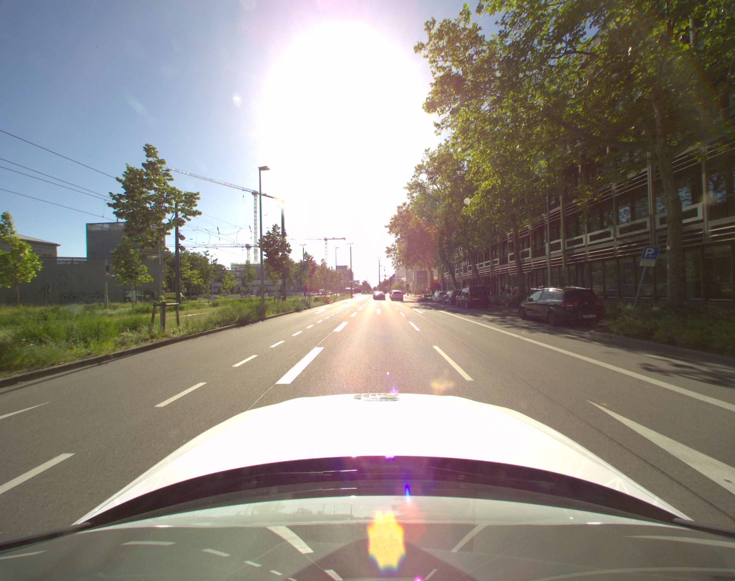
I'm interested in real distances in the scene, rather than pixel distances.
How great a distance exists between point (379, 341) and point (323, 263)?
32764mm

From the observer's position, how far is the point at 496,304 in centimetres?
2363

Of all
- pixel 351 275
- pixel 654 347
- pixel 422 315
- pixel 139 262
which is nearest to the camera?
pixel 654 347

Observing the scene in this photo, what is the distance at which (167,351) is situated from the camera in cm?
679

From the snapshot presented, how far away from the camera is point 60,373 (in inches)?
198

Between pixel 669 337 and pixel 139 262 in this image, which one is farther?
pixel 139 262

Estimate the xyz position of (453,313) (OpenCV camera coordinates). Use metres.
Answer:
(5.16, 1.55, 17.55)

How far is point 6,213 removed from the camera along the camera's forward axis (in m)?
24.4

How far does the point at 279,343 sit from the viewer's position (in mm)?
7981

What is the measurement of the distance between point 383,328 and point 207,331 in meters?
6.33

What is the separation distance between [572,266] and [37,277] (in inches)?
2235

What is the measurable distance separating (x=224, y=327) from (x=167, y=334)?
210 centimetres

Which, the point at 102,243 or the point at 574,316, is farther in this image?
the point at 102,243

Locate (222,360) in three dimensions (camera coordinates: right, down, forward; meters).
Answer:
(-3.21, 1.51, 5.87)

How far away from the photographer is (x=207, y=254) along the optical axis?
30.0 m

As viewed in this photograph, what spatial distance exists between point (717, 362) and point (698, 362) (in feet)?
1.15

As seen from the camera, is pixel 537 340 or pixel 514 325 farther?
pixel 514 325

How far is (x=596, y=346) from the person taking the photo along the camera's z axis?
7.14 m

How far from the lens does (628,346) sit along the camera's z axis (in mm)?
7212

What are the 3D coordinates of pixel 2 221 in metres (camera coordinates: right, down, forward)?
(-32.43, -5.79, 24.07)

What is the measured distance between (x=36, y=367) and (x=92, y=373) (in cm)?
97

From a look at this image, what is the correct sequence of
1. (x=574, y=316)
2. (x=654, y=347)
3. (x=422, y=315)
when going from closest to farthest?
(x=654, y=347) < (x=574, y=316) < (x=422, y=315)

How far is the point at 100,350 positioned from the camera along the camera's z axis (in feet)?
20.1
